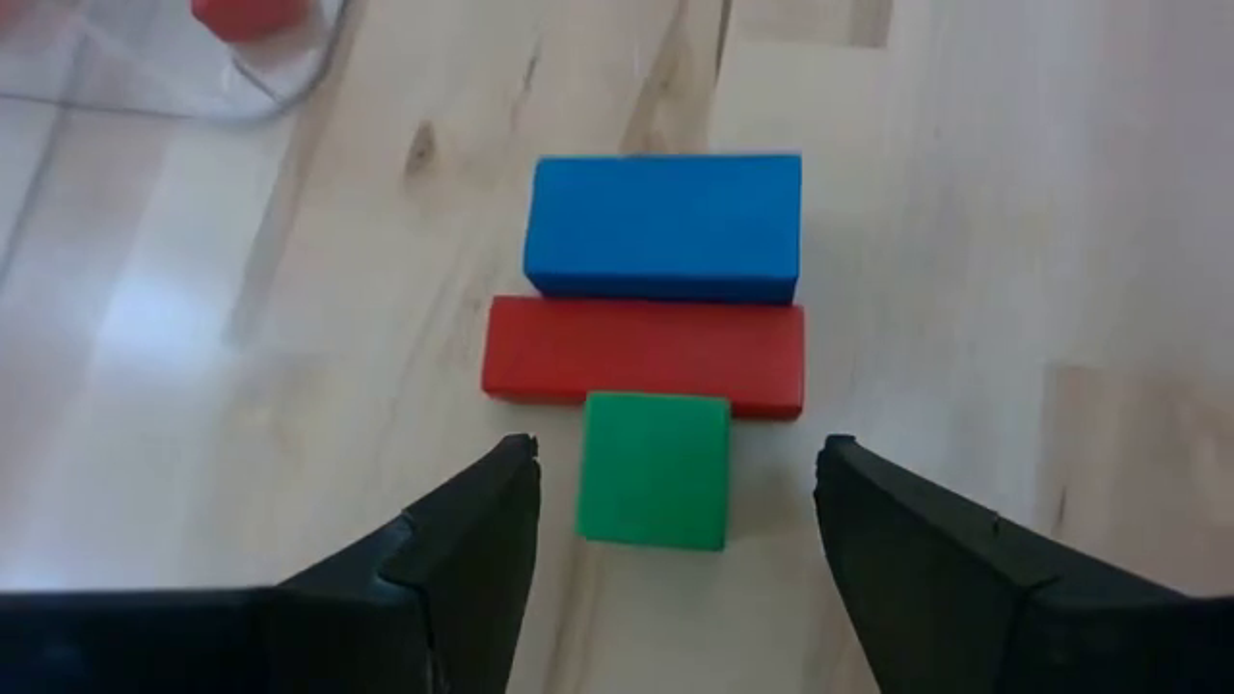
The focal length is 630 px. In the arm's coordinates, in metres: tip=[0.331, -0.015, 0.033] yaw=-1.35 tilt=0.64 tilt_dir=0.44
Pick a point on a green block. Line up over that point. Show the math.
Green block: pixel (654, 469)
Spot straight below the gripper: (685, 468)
Error right in the image ≈ -0.006 m
Error up in the image ≈ 0.000 m
Image right, in the arm's axes = (cos(yaw), sin(yaw)) = (cos(-1.35), sin(-1.35)) = (0.219, -0.976)
Image up, in the arm's axes = (-sin(yaw), cos(yaw)) = (0.976, 0.219)
Move = error right * image right + error up * image up = -0.006 * (0.219, -0.976) + 0.000 * (0.976, 0.219) = (-0.001, 0.006) m
Target = tip + move = (0.331, -0.015) + (-0.001, 0.006) = (0.330, -0.009) m
Distance to move = sqrt((-0.001)^2 + 0.006^2) = 0.006 m
Lined up before the move (within 0.02 m)? 0.006 < 0.02, so yes
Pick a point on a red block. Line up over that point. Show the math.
Red block: pixel (643, 355)
Spot straight below the gripper: (685, 468)
Error right in the image ≈ -0.009 m
Error up in the image ≈ 0.027 m
Image right, in the arm's axes = (cos(yaw), sin(yaw)) = (cos(-1.35), sin(-1.35)) = (0.219, -0.976)
Image up, in the arm's axes = (-sin(yaw), cos(yaw)) = (0.976, 0.219)
Move = error right * image right + error up * image up = -0.009 * (0.219, -0.976) + 0.027 * (0.976, 0.219) = (0.024, 0.015) m
Target = tip + move = (0.331, -0.015) + (0.024, 0.015) = (0.355, 0.000) m
Distance to move = sqrt(0.024^2 + 0.015^2) = 0.028 m
Lined up before the move (within 0.02 m)? 0.028 >= 0.02, so no
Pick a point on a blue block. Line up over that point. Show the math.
Blue block: pixel (664, 228)
Spot straight below the gripper: (685, 468)
Error right in the image ≈ -0.003 m
Error up in the image ≈ 0.051 m
Image right, in the arm's axes = (cos(yaw), sin(yaw)) = (cos(-1.35), sin(-1.35)) = (0.219, -0.976)
Image up, in the arm's axes = (-sin(yaw), cos(yaw)) = (0.976, 0.219)
Move = error right * image right + error up * image up = -0.003 * (0.219, -0.976) + 0.051 * (0.976, 0.219) = (0.049, 0.014) m
Target = tip + move = (0.331, -0.015) + (0.049, 0.014) = (0.380, -0.001) m
Distance to move = sqrt(0.049^2 + 0.014^2) = 0.051 m
Lined up before the move (within 0.02 m)? 0.051 >= 0.02, so no
